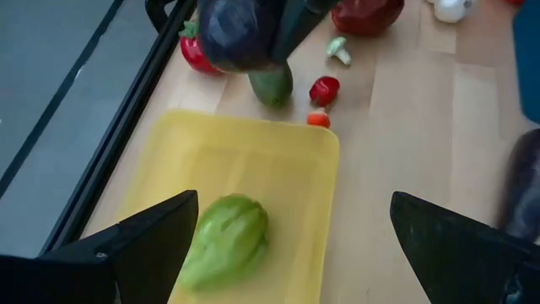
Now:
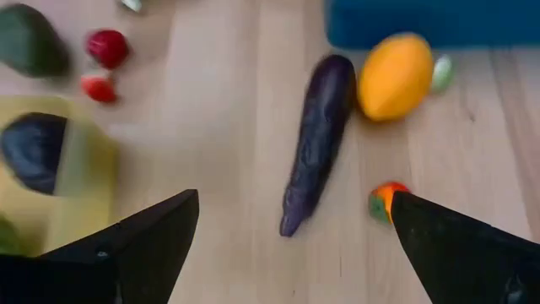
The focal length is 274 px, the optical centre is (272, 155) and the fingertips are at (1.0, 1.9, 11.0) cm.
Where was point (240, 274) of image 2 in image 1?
out of view
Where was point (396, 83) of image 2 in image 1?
out of view
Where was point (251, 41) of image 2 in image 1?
[446, 102]
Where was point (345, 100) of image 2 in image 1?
out of view
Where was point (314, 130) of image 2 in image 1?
[529, 192]
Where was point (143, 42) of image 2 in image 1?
[347, 88]
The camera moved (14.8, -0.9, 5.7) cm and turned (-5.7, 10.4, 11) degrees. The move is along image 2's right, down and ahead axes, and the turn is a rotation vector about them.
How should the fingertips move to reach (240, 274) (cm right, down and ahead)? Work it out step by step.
Same point in image 1: out of view, so can't triangulate
Estimated depth: about 22.2 cm
Right of the camera = (x - centre x) * depth / focal length = (240 - 272) * 22.2 / 274 = -2.6 cm
Down from the camera = (y - centre y) * depth / focal length = (274 - 155) * 22.2 / 274 = 9.6 cm
Offset = (right, down, depth) - fingertips = (-2.6, 9.6, 22.2) - (1.0, 1.9, 11.0) = (-3.6, 7.7, 11.2) cm
Between the fingers? no
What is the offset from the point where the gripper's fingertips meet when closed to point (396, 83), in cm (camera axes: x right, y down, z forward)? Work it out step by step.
Same point in image 1: out of view, so can't triangulate
Estimated depth: about 21.3 cm
Right of the camera = (x - centre x) * depth / focal length = (396 - 272) * 21.3 / 274 = 9.6 cm
Down from the camera = (y - centre y) * depth / focal length = (83 - 155) * 21.3 / 274 = -5.6 cm
Offset = (right, down, depth) - fingertips = (9.6, -5.6, 21.3) - (1.0, 1.9, 11.0) = (8.6, -7.5, 10.3) cm
Between the fingers? no
